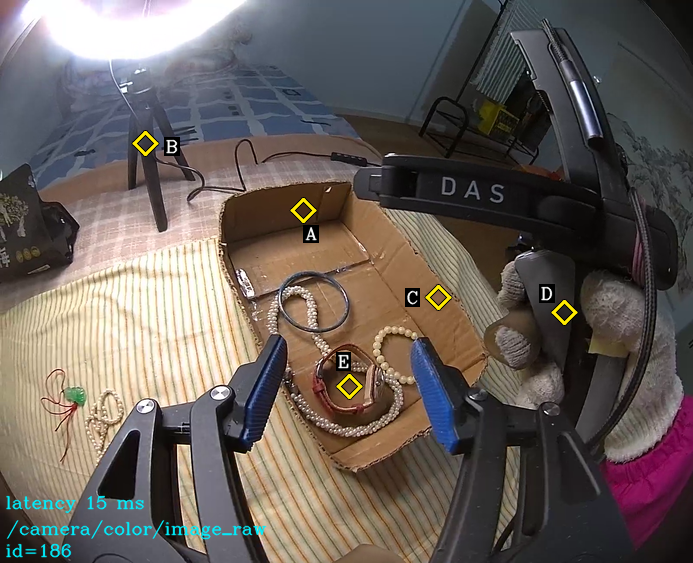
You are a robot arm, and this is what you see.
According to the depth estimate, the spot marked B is 217 millimeters from the camera.
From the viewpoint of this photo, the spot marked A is 313 millimeters away.
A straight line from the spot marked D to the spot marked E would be 184 millimeters long.
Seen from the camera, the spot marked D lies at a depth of 86 millimeters.
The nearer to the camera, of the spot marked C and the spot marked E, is the spot marked E.
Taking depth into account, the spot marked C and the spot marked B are 373 millimeters apart.
